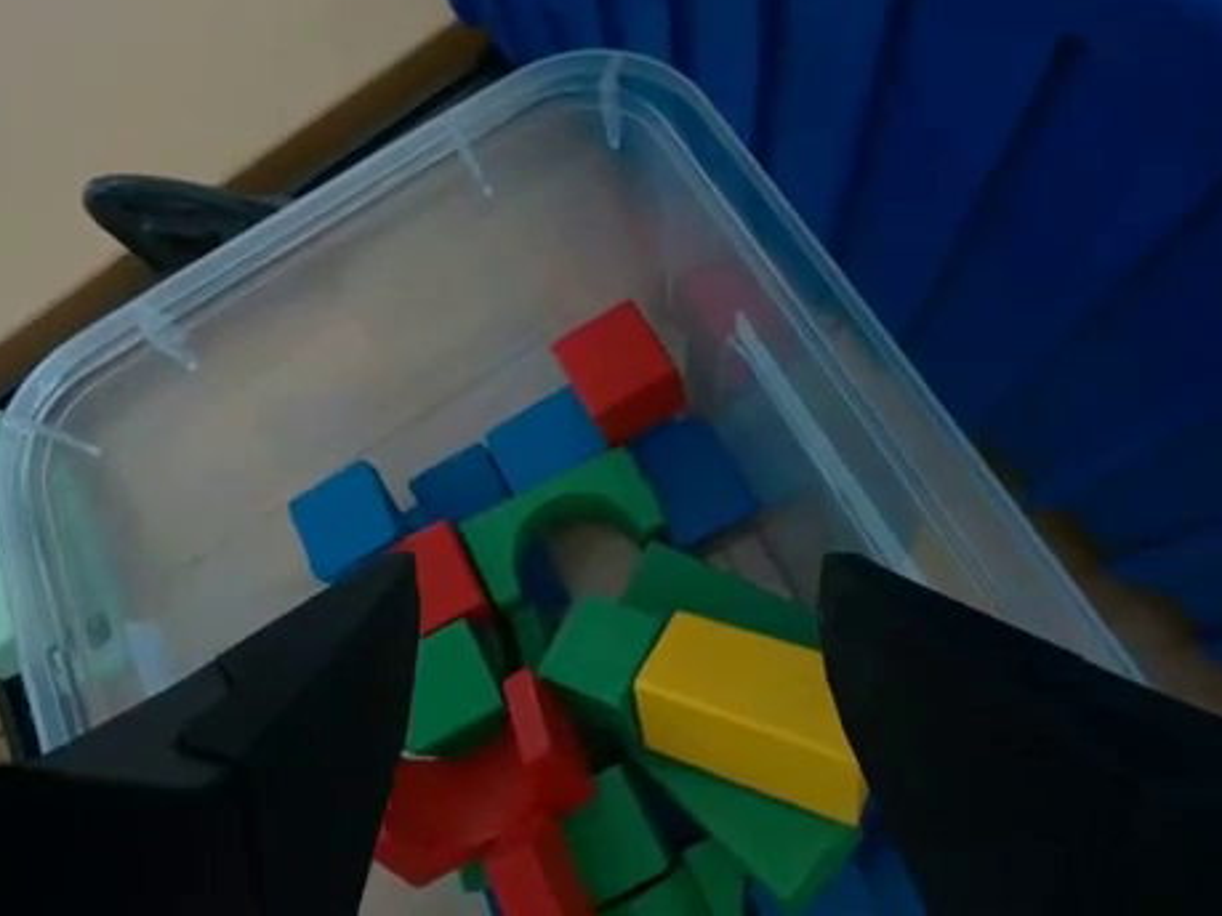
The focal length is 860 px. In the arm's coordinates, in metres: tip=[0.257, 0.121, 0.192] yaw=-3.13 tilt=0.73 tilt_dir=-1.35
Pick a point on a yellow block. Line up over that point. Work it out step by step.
Yellow block: pixel (744, 704)
Where the gripper would land: (680, 683)
Gap right in the picture ≈ 0.016 m
Gap up in the picture ≈ -0.006 m
Picture right, in the arm's axes = (cos(yaw), sin(yaw)) = (cos(-3.13), sin(-3.13)) = (-1.000, -0.012)
Picture up, in the arm's axes = (-sin(yaw), cos(yaw)) = (0.012, -1.000)
Move = gap right × picture right + gap up × picture up = 0.016 × (-1.000, -0.012) + (-0.006) × (0.012, -1.000) = (-0.016, 0.006) m
Goal = tip + move = (0.257, 0.121) + (-0.016, 0.006) = (0.241, 0.127) m
Distance to move = √((-0.016)² + 0.006²) = 0.017 m
Already lined up (within 0.02 m)? 0.017 < 0.02, so yes
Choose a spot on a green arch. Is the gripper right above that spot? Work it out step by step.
Green arch: pixel (584, 504)
Where the gripper would land: (680, 683)
Gap right in the picture ≈ -0.030 m
Gap up in the picture ≈ 0.060 m
Picture right, in the arm's axes = (cos(yaw), sin(yaw)) = (cos(-3.13), sin(-3.13)) = (-1.000, -0.012)
Picture up, in the arm's axes = (-sin(yaw), cos(yaw)) = (0.012, -1.000)
Move = gap right × picture right + gap up × picture up = -0.030 × (-1.000, -0.012) + 0.060 × (0.012, -1.000) = (0.031, -0.060) m
Goal = tip + move = (0.257, 0.121) + (0.031, -0.060) = (0.288, 0.061) m
Distance to move = √(0.031² + (-0.060)²) = 0.068 m
Lined up (within 0.02 m)? 0.068 ≥ 0.02, so no
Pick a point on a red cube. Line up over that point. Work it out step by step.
Red cube: pixel (618, 368)
Where the gripper would land: (680, 683)
Gap right in the picture ≈ -0.014 m
Gap up in the picture ≈ 0.096 m
Picture right, in the arm's axes = (cos(yaw), sin(yaw)) = (cos(-3.13), sin(-3.13)) = (-1.000, -0.012)
Picture up, in the arm's axes = (-sin(yaw), cos(yaw)) = (0.012, -1.000)
Move = gap right × picture right + gap up × picture up = -0.014 × (-1.000, -0.012) + 0.096 × (0.012, -1.000) = (0.015, -0.096) m
Goal = tip + move = (0.257, 0.121) + (0.015, -0.096) = (0.272, 0.025) m
Distance to move = √(0.015² + (-0.096)²) = 0.097 m
Already lined up (within 0.02 m)? 0.097 ≥ 0.02, so no
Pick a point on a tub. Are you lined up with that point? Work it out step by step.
Tub: pixel (118, 384)
Where the gripper would land: (680, 683)
Gap right in the picture ≈ -0.128 m
Gap up in the picture ≈ 0.066 m
Picture right, in the arm's axes = (cos(yaw), sin(yaw)) = (cos(-3.13), sin(-3.13)) = (-1.000, -0.012)
Picture up, in the arm's axes = (-sin(yaw), cos(yaw)) = (0.012, -1.000)
Move = gap right × picture right + gap up × picture up = -0.128 × (-1.000, -0.012) + 0.066 × (0.012, -1.000) = (0.129, -0.064) m
Goal = tip + move = (0.257, 0.121) + (0.129, -0.064) = (0.386, 0.057) m
Distance to move = √(0.129² + (-0.064)²) = 0.144 m
Lined up (within 0.02 m)? 0.144 ≥ 0.02, so no
